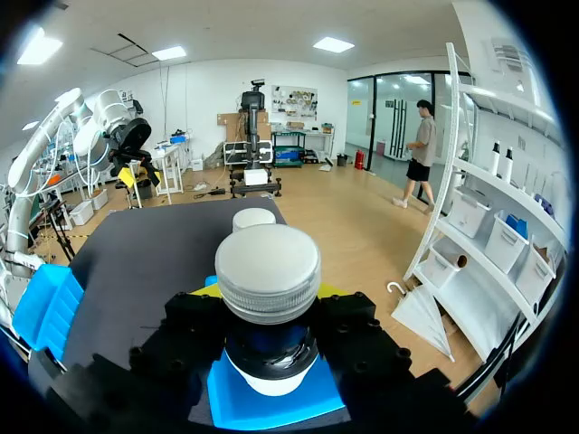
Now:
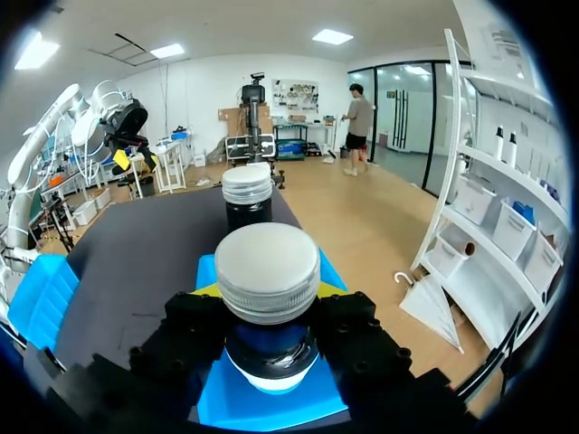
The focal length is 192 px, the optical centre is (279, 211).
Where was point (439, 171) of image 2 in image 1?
[435, 181]
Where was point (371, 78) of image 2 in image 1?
[370, 86]
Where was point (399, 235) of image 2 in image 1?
[393, 245]
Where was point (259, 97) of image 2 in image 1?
[258, 104]
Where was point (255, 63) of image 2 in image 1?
[255, 68]
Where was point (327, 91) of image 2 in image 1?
[326, 99]
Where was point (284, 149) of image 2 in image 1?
[281, 156]
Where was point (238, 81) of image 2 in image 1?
[238, 86]
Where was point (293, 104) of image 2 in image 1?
[292, 111]
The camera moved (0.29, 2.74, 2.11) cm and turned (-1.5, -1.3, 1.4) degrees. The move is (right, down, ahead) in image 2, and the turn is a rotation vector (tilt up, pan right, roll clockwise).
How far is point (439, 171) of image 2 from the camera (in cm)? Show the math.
Same point in image 1: (435, 181)
Lens distortion: too large to triangulate
Estimated depth ≈ 221.1 cm
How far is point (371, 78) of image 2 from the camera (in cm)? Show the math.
Same point in image 1: (370, 86)
Lens distortion: too large to triangulate
Estimated depth ≈ 306.6 cm
